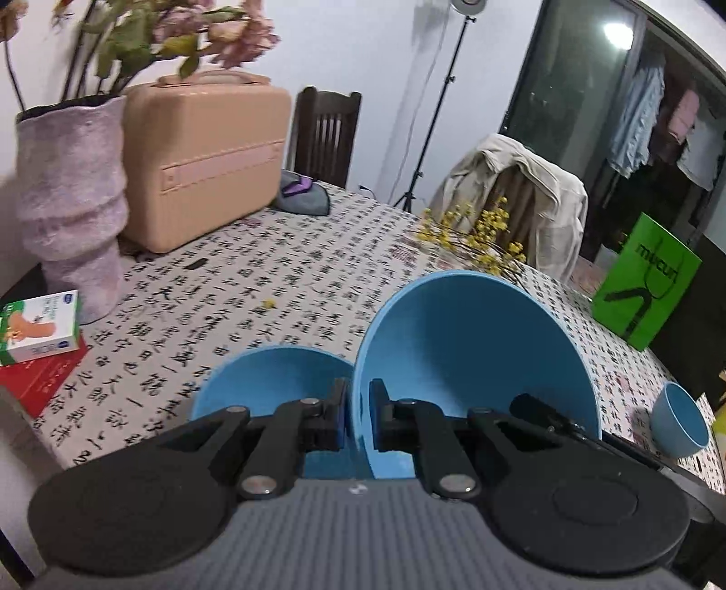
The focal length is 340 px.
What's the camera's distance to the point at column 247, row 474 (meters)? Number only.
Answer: 0.060
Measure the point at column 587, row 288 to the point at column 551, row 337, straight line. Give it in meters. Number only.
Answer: 3.328
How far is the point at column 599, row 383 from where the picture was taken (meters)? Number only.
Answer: 0.473
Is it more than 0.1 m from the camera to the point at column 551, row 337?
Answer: Yes.
